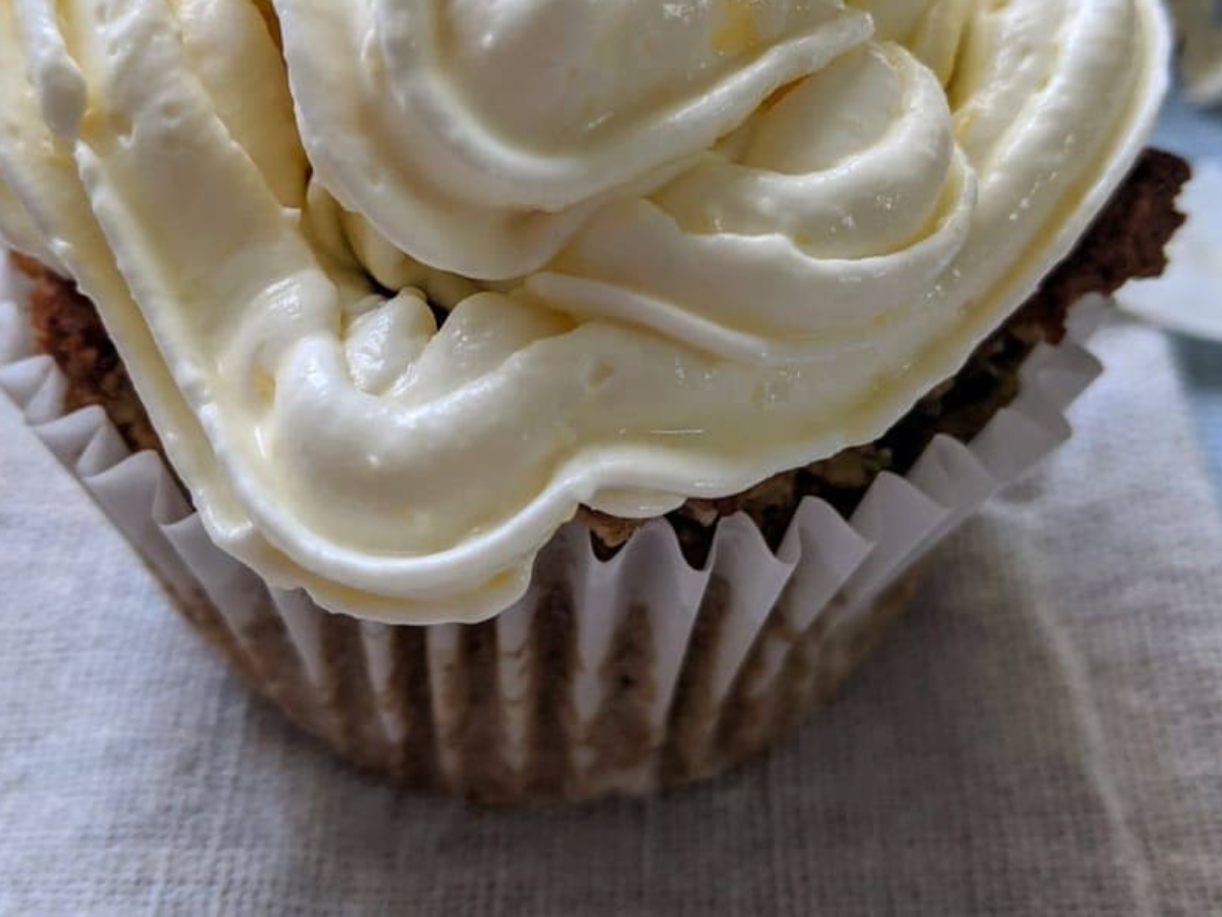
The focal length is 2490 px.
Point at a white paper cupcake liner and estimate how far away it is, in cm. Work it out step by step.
Pixel: (581, 614)
Edge pixels: (39, 436), (875, 629)
Span in the image = √((875 - 39)² + (629 - 436)²) = 858 px
True span ≈ 5.0 cm
Depth = focal length · true span / span in the image = 2490 · 5.0 / 858 = 14.5 cm
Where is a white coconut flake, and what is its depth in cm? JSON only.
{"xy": [1208, 34], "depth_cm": 21.6}
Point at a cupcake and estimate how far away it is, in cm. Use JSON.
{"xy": [552, 189], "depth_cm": 12.7}
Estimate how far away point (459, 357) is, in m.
0.128
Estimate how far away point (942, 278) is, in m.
0.133
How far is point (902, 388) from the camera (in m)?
0.133
